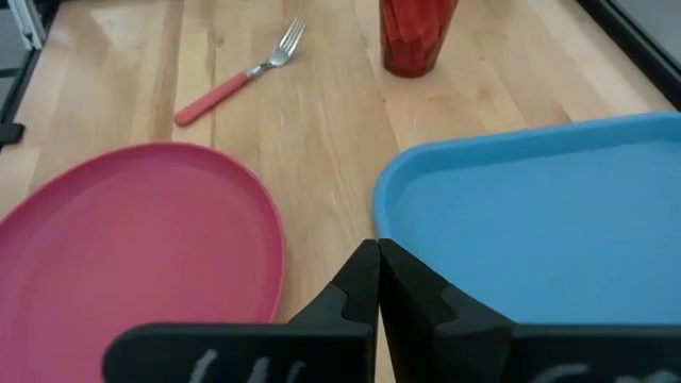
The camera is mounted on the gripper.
### does the point at (386, 134) sit further than 30 in away from the lens
A: Yes
B: No
B

### What's the z-distance of the point at (39, 110) from the camera?
A: 9 in
B: 40 in
C: 25 in
D: 15 in
D

### How far does the camera sit from the point at (599, 140)?
A: 13 in
B: 26 in
A

### how far is it the point at (638, 165) to the point at (393, 266)
A: 2 in
B: 3 in
C: 7 in
D: 14 in
D

### Give the depth of the point at (137, 297) relative to the camera.
A: 3 in
B: 11 in
C: 6 in
B

### How far away from the viewer does the point at (49, 112) sit?
A: 2 in
B: 8 in
C: 15 in
D: 4 in
C

### Quick one: depth of the point at (393, 266)?
A: 3 in
B: 2 in
C: 7 in
A

